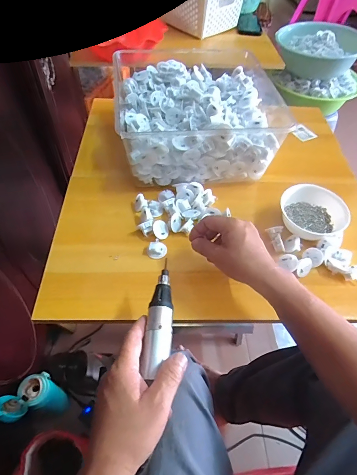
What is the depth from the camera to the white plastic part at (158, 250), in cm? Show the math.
Edge pixels: (146, 249), (167, 249)
True span across the view: about 3.5 cm
Span in pixels = 167 - 146 = 21 px
Focal length: about 310 px
Depth = focal length * true span / span in pixels = 310 * 3.5 / 21 = 51.7 cm
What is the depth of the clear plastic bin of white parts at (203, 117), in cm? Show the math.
Edge pixels: (114, 119), (295, 120)
True span across the view: about 37.6 cm
Span in pixels = sqrt((295 - 114)^2 + (120 - 119)^2) = 181 px
Depth = focal length * true span / span in pixels = 310 * 37.6 / 181 = 64.4 cm
